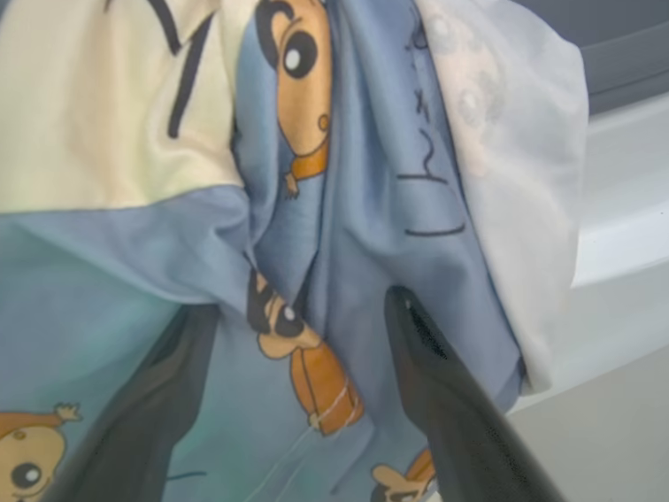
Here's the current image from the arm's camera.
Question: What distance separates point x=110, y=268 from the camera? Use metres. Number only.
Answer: 0.078

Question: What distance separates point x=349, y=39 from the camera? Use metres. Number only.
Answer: 0.084

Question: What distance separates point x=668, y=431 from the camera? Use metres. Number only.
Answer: 0.523

